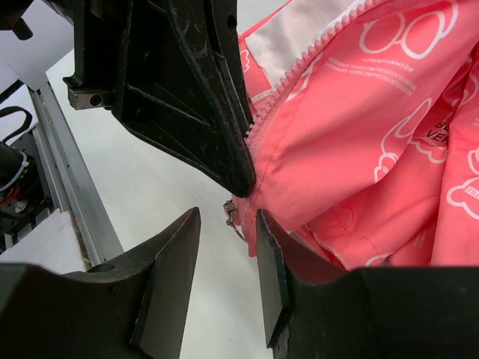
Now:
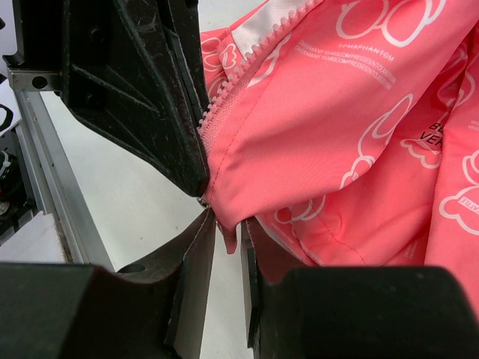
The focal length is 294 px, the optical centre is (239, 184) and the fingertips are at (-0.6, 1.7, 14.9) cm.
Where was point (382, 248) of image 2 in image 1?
[392, 236]
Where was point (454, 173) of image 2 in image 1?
[460, 165]
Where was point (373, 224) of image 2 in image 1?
[384, 216]
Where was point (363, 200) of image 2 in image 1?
[373, 194]
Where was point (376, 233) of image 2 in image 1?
[387, 223]
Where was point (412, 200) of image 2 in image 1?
[420, 192]
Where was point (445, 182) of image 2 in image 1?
[452, 173]
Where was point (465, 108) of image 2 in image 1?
[469, 106]
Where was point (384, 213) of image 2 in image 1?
[393, 205]
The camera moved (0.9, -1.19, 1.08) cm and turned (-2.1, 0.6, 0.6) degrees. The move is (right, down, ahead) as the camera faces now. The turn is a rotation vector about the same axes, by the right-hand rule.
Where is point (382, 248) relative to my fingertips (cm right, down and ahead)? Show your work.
In image 1: (392, 236)
Lens distortion: small
Corrected for the turn = (392, 236) rotated by (2.1, -0.6, -0.6) degrees = (388, 223)
Shift in y = 223 - 248 = -25 px
Pixels from centre = 223 - 184 = 39 px
Depth = (focal length · move down - pixels from centre · move ahead) / shift = (294 · (-1.19) - 39 · 1.08) / (-25) = (-349.86 - 42.12) / (-25) = -391.98 / (-25) = 15.7 cm
Right of the camera = (x - centre x) · depth / focal length = (382 - 239) · 15.7 / 294 = 7.6 cm
Down from the camera = (y - centre y) · depth / focal length = (248 - 184) · 15.7 / 294 = 3.4 cm
Offset = (right, down, depth) - fingertips = (7.6, 3.4, 15.7) - (-0.6, 1.7, 14.9) = (8.2, 1.7, 0.8) cm
Between the fingers? no
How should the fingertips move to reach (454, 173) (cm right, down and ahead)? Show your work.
In image 1: (460, 165)
Lens distortion: small
Corrected for the turn = (460, 165) rotated by (2.1, -0.6, -0.6) degrees = (456, 152)
Shift in y = 152 - 173 = -21 px
Pixels from centre = 152 - 184 = -32 px
Depth = (focal length · move down - pixels from centre · move ahead) / shift = (294 · (-1.19) - (-32) · 1.08) / (-21) = (-349.86 - (-34.56)) / (-21) = -315.3 / (-21) = 15.0 cm
Right of the camera = (x - centre x) · depth / focal length = (454 - 239) · 15.0 / 294 = 11.0 cm
Down from the camera = (y - centre y) · depth / focal length = (173 - 184) · 15.0 / 294 = -0.6 cm
Offset = (right, down, depth) - fingertips = (11.0, -0.6, 15.0) - (-0.6, 1.7, 14.9) = (11.6, -2.3, 0.1) cm
Between the fingers? no
